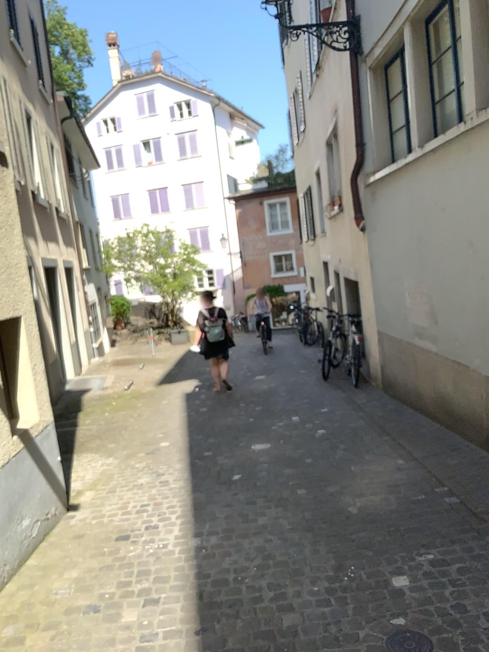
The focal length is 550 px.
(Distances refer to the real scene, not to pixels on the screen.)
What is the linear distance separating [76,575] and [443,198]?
3.81 metres

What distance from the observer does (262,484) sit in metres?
4.25

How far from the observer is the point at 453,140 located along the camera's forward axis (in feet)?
13.9

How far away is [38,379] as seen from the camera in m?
4.12

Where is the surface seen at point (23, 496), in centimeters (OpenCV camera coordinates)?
(-140, 108, 344)

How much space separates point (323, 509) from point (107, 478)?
2.06 meters

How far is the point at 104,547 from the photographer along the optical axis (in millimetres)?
3414

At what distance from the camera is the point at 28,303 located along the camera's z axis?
3912 millimetres

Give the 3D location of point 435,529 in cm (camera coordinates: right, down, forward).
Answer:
(110, 120, 318)

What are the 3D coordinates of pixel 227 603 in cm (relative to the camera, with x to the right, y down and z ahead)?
(-9, 136, 266)

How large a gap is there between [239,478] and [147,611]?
5.94ft

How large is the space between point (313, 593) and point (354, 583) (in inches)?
8.5

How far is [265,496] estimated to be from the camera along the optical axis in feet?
13.0

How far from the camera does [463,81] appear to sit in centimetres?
408

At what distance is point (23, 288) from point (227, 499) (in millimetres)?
2099

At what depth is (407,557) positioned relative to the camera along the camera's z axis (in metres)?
2.90

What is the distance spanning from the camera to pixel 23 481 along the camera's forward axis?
3.48 m
